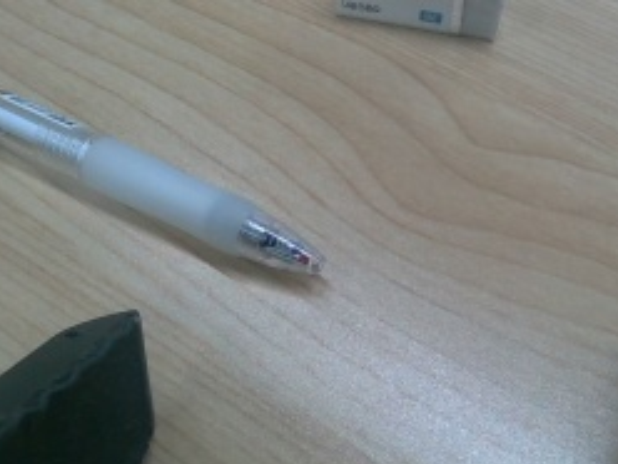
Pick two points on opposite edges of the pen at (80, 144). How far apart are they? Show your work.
True size ≈ 1.1 cm
Edges: (68, 173), (88, 125)
Apparent size = √((88 - 68)² + (173 - 125)²) = 52 px
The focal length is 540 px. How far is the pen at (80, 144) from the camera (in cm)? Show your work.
Distance from the camera = focal length × true size / apparent size = 540 × 1.1 / 52 = 11.4 cm
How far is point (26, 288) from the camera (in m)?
0.109
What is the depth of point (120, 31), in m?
0.144
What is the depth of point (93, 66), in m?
0.138
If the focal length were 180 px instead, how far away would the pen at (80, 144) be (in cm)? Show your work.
Distance from the camera = focal length × true size / apparent size = 180 × 1.1 / 52 = 3.8 cm
